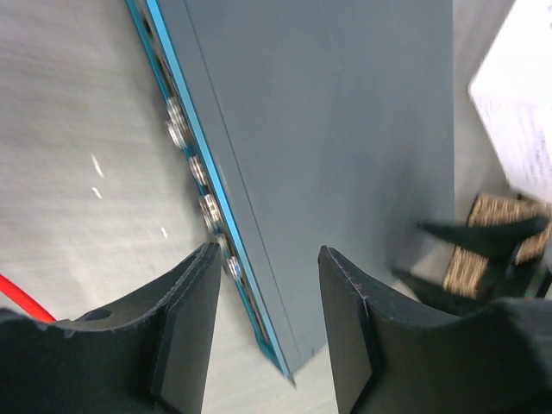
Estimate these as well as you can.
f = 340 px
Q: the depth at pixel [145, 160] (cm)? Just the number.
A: 23.6
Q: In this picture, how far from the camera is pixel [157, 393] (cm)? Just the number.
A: 6.8
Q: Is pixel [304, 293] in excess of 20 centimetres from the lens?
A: yes
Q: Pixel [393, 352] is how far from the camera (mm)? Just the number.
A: 58
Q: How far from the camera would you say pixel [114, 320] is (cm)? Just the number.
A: 6.6
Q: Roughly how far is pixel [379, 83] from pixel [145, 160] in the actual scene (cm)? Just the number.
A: 20.5
